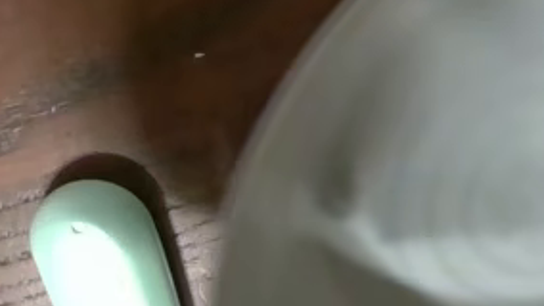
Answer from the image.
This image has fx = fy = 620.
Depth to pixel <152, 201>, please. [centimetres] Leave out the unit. 11.5
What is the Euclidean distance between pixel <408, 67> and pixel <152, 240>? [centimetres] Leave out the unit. 5.5
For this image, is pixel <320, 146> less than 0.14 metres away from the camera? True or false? True.
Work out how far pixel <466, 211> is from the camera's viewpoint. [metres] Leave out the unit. 0.103
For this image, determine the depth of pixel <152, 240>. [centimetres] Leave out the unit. 11.5
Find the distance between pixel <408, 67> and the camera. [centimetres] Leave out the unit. 9.7
